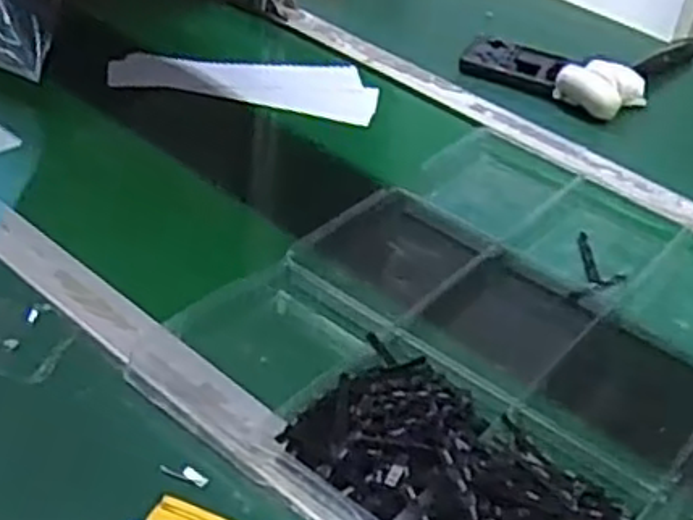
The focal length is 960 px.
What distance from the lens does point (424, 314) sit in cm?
70.5

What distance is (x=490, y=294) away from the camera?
0.75 metres

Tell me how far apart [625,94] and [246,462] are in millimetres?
592

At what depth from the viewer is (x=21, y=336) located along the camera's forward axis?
0.61 metres

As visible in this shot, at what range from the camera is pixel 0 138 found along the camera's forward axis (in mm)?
826

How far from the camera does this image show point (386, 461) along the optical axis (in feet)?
1.80

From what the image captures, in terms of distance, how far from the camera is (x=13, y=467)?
1.758 feet

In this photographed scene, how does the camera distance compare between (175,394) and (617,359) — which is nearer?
(175,394)

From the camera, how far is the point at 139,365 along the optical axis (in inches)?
23.66

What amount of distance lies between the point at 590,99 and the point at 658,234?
0.21m

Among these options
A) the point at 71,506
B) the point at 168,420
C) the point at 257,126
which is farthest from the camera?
the point at 257,126

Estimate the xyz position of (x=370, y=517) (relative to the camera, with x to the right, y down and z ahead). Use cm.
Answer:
(1.3, 14.1, 52.4)

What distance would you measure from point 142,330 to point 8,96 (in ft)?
1.01

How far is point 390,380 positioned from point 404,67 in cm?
47.6

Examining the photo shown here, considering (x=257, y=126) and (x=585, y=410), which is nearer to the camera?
(x=585, y=410)

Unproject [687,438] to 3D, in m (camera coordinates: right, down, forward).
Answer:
(0.215, 0.113, 0.609)

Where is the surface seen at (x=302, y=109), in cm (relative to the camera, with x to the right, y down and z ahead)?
(-4.1, -14.1, 90.3)

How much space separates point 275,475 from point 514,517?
136 millimetres

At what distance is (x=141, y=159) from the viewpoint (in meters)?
0.85

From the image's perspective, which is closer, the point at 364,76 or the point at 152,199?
the point at 152,199

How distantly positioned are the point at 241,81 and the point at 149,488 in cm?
49.4

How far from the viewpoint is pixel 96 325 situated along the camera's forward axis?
63.3cm

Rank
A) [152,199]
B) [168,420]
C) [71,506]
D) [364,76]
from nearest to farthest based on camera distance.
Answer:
[71,506] → [168,420] → [152,199] → [364,76]
